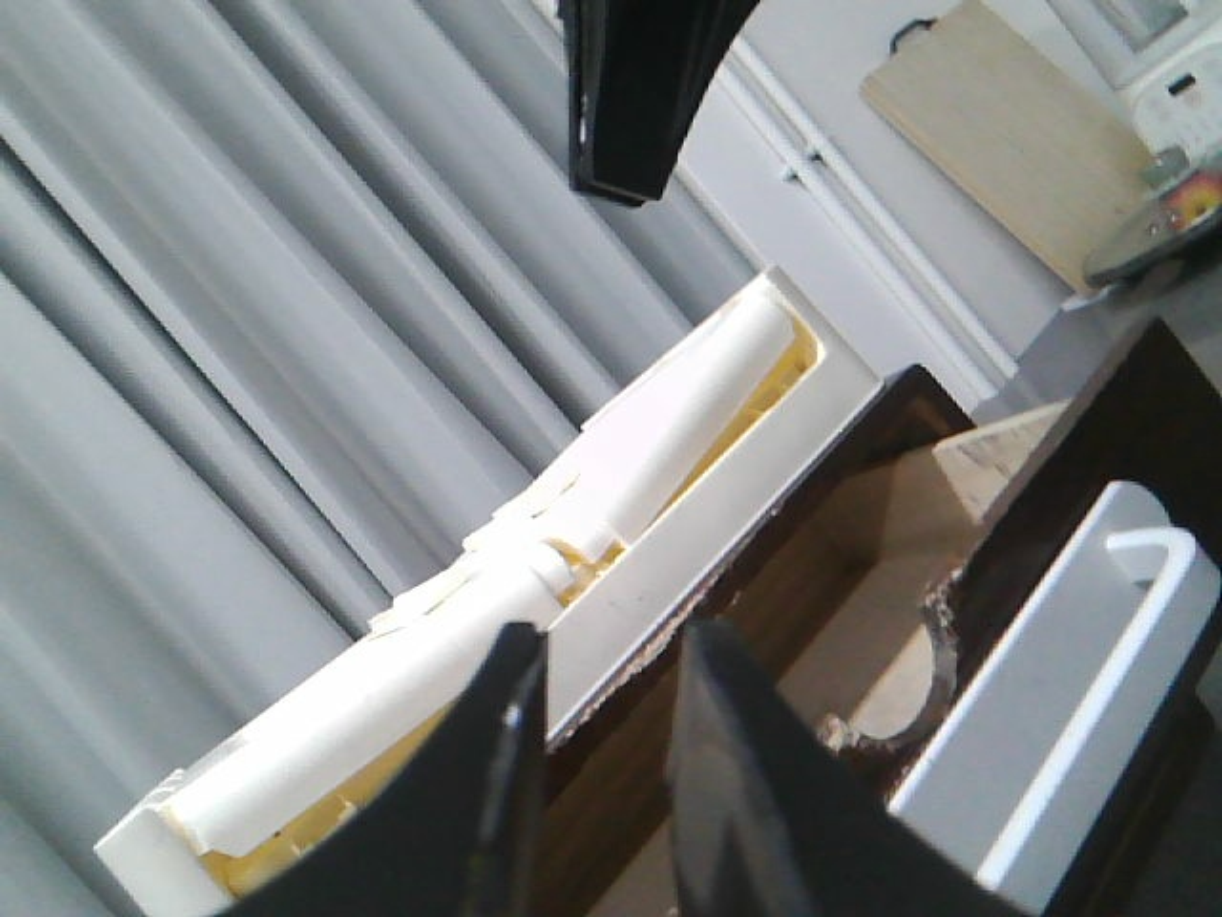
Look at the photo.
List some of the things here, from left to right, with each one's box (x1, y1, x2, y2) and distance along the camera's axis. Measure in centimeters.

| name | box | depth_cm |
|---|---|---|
| brown wooden cabinet | [537, 321, 1222, 917] | 44.2 |
| wooden cutting board | [861, 0, 1149, 290] | 122.2 |

